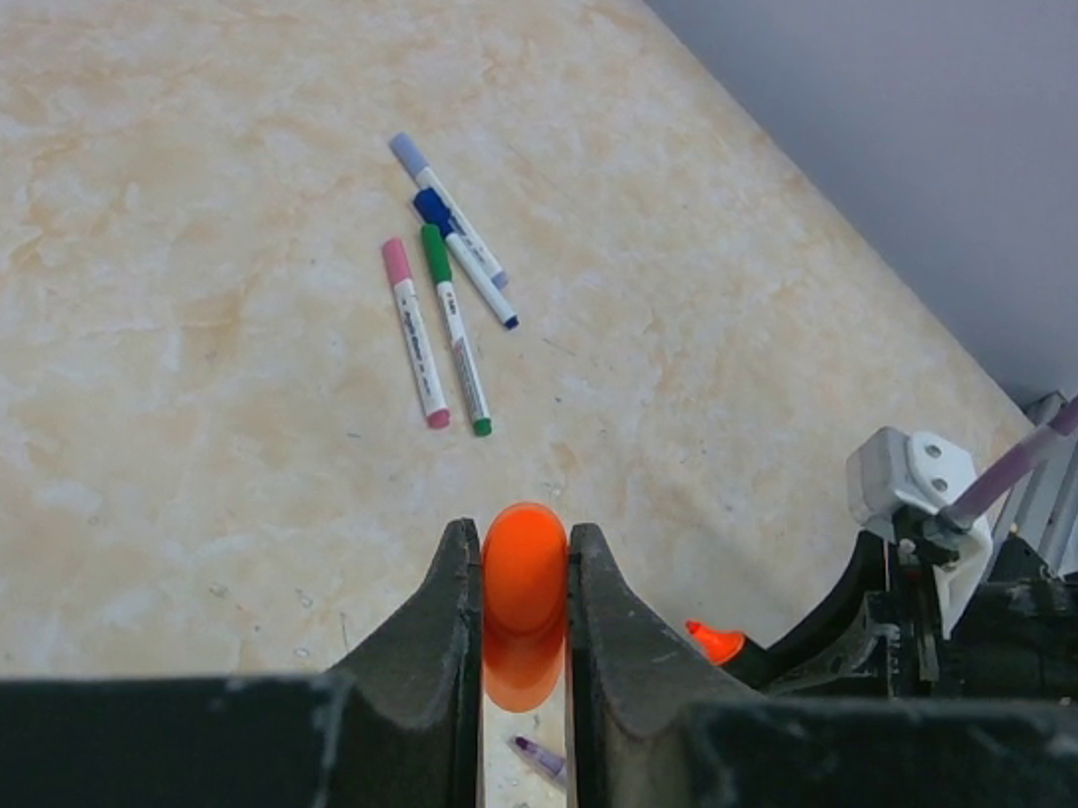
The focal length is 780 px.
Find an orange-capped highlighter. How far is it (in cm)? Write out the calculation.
Position in the image: (526, 543)
Endpoints: (525, 504), (525, 709)
Span in pixels = 709 − 504 = 205 px
Actual span ≈ 3.7 cm
Distance from the camera = focal length × actual span ÷ span in pixels = 780 × 3.7 ÷ 205 = 14.1 cm
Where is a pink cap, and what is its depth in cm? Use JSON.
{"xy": [393, 250], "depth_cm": 46.5}
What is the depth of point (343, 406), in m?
0.417
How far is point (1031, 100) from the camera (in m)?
0.622
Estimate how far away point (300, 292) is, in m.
0.434
